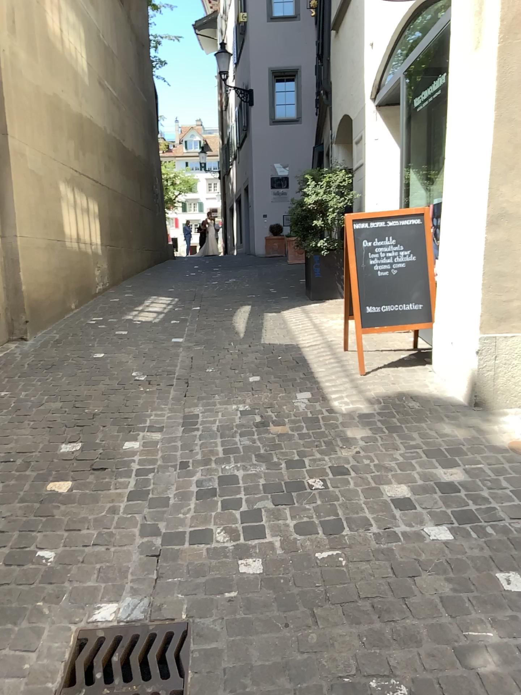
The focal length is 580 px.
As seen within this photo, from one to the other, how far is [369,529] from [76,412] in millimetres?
2113

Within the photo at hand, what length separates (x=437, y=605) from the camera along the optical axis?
197 centimetres

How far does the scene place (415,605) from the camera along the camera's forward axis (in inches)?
77.8

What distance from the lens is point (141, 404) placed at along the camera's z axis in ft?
12.7

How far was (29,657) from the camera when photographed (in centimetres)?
181

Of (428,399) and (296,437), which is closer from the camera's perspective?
(296,437)

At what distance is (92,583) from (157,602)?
0.27 m

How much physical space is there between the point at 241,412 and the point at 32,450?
49.0 inches

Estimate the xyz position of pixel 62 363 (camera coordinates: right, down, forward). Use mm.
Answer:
(-1617, 149, 4715)

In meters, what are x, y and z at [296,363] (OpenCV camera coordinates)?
(0.27, 0.15, 4.65)

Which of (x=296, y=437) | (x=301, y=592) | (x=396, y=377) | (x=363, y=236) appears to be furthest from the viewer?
(x=363, y=236)

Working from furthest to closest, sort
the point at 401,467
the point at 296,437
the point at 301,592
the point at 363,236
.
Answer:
the point at 363,236 > the point at 296,437 > the point at 401,467 > the point at 301,592

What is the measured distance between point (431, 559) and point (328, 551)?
1.28 feet

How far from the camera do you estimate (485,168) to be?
3.36 metres

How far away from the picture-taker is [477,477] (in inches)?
109

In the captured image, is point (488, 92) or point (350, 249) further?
point (350, 249)

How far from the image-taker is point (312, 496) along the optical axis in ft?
8.76

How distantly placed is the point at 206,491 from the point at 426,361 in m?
2.42

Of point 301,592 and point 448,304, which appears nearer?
point 301,592

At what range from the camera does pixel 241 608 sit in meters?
2.01

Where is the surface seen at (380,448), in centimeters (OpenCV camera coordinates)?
(63, 55, 311)

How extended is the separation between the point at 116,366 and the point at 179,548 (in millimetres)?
2573

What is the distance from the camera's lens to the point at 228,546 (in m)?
2.34
